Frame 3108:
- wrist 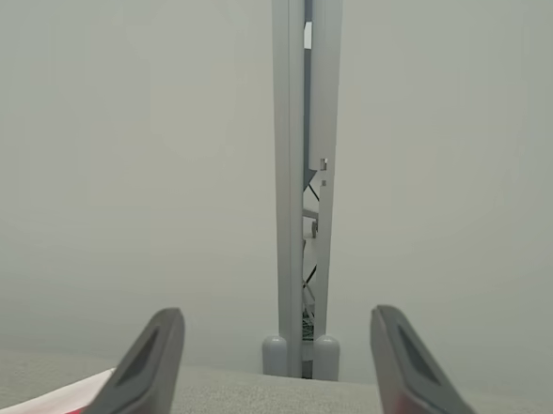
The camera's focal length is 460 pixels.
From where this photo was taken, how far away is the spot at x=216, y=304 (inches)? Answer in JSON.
{"value_in": 26.2}

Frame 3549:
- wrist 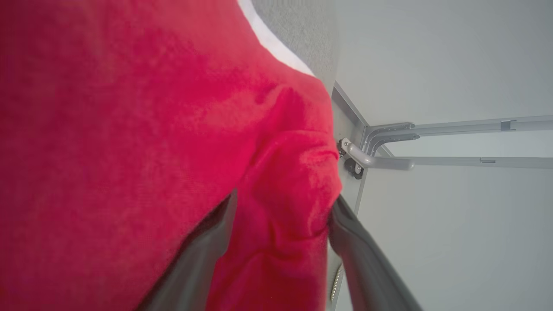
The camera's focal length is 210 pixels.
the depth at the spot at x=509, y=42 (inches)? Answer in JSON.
{"value_in": 14.2}

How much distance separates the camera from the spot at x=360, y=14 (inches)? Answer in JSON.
{"value_in": 17.0}

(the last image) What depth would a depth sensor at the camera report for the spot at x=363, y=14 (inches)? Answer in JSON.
{"value_in": 17.0}

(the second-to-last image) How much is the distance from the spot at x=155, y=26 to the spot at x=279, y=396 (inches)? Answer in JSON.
{"value_in": 18.1}

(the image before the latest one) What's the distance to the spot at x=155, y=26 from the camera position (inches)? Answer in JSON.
{"value_in": 23.3}

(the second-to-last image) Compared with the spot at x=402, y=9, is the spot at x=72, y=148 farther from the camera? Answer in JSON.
{"value": true}

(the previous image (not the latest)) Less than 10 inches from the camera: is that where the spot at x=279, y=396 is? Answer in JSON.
{"value": false}

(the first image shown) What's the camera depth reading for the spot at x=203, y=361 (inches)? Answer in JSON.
{"value_in": 27.1}

